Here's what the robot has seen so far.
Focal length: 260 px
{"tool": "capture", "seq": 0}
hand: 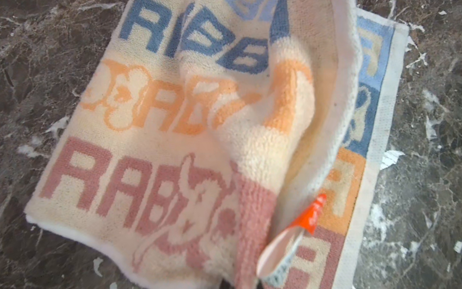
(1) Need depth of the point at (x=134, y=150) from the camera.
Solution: Its depth is about 200 mm.
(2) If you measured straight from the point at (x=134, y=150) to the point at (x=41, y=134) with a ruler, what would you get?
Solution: The distance is about 80 mm.
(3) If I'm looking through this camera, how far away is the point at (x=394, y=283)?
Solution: It's roughly 198 mm from the lens.
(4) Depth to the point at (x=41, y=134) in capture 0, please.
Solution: About 213 mm from the camera.
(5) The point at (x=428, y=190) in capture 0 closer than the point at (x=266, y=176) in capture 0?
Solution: no
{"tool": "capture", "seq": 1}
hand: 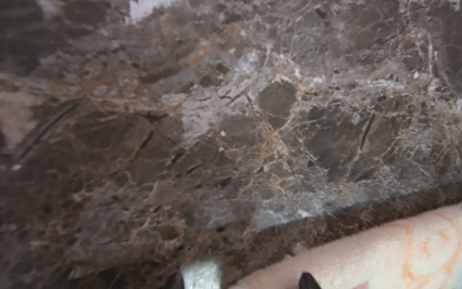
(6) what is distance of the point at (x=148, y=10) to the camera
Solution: The depth is 82 mm.
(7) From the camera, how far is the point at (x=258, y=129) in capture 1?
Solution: 100 mm, roughly.
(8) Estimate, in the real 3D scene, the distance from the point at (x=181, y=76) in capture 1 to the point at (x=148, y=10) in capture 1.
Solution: ~21 mm
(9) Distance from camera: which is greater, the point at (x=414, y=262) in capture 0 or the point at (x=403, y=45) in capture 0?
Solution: My answer is the point at (x=403, y=45) in capture 0.
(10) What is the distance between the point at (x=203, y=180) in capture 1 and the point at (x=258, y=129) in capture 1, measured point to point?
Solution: 28 mm or so.
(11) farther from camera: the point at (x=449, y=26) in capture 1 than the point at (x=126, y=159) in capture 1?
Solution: yes
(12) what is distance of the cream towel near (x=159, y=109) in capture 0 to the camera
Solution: About 202 mm from the camera.
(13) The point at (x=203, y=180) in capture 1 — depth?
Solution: Looks like 96 mm.
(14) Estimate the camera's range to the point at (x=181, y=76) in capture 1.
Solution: I'd estimate 88 mm.
